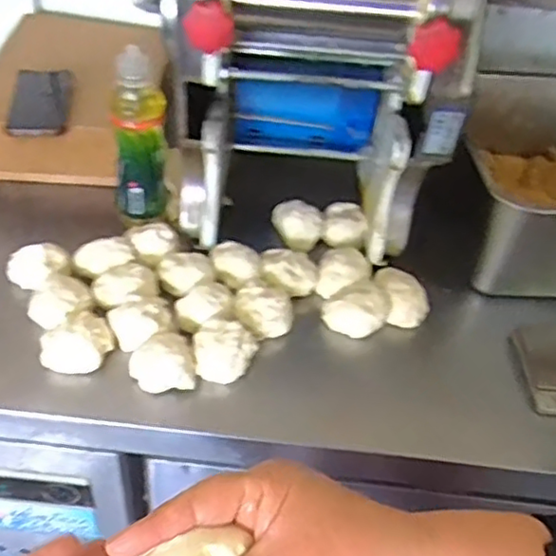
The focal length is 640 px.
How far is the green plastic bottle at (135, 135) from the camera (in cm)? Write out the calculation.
Opposite edges: (138, 46), (136, 224)
True size ≈ 22.4 cm
Apparent size = √((138 − 136)² + (224 − 46)²) = 178 px
Distance = focal length × true size / apparent size = 640 × 22.4 / 178 = 80.5 cm
